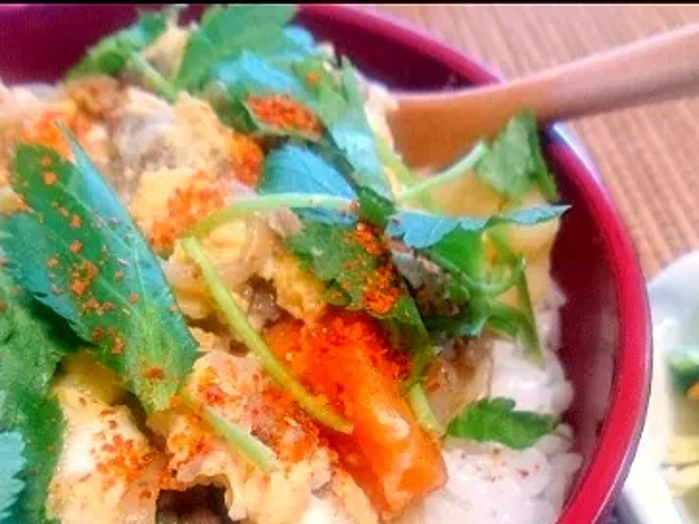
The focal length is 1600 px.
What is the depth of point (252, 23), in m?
0.29
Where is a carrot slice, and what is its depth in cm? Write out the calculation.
Location: (365, 405)
Edges: (313, 323), (419, 498)
Size in the image = sqrt((419 - 313)^2 + (498 - 323)^2) = 205 px
True size ≈ 3.1 cm
Depth = focal length * true size / size in the image = 1600 * 3.1 / 205 = 24.2 cm
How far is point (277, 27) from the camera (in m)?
0.30
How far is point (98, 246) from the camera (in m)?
0.24
